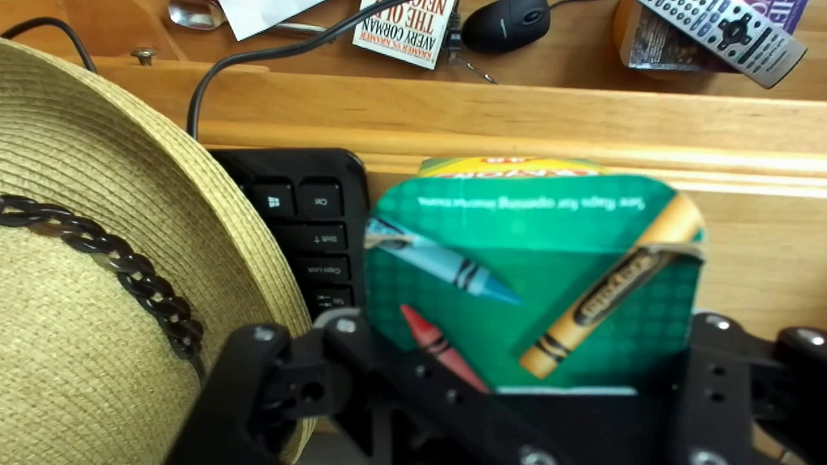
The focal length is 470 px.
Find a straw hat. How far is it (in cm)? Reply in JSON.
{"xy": [99, 383], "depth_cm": 19.2}
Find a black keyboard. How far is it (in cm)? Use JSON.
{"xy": [302, 185], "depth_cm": 22.8}
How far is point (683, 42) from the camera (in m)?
0.516
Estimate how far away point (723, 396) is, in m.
0.086
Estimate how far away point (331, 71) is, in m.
0.625
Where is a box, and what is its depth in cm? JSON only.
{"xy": [515, 228], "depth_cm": 9.8}
